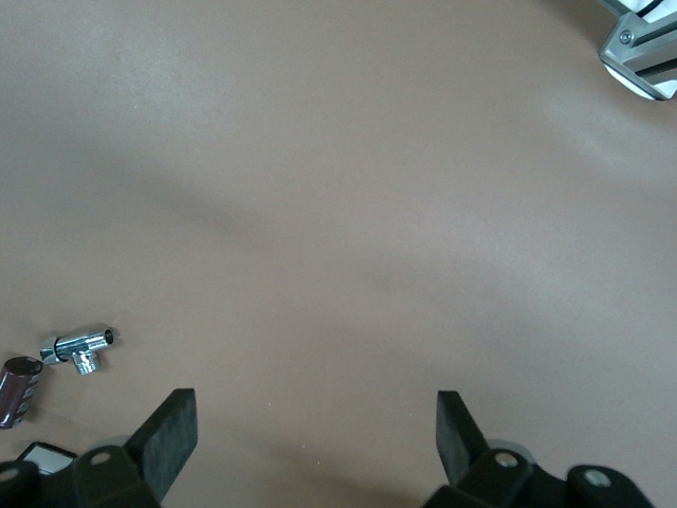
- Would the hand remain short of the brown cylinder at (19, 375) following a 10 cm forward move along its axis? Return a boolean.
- true
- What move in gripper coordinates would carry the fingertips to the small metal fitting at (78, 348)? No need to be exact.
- left: 23 cm, down: 4 cm, forward: 21 cm
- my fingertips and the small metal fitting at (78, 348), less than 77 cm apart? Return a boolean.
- true
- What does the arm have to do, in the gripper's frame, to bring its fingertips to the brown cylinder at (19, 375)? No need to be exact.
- left: 28 cm, down: 6 cm, forward: 20 cm
